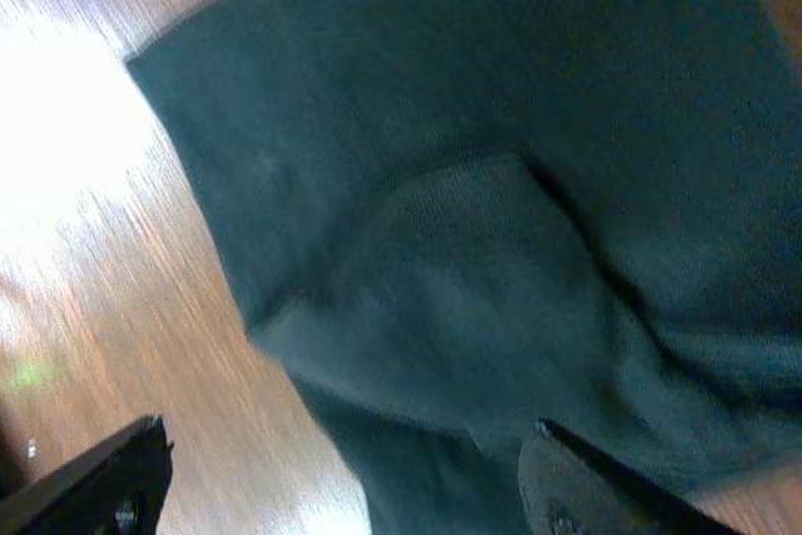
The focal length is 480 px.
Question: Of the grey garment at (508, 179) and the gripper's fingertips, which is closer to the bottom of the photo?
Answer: the gripper's fingertips

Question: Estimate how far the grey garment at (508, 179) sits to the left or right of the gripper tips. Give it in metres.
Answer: 0.058 right

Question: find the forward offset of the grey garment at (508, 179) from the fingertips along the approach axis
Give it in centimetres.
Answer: 9.9

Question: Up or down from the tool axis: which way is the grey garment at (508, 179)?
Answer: up

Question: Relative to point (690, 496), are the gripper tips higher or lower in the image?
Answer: higher

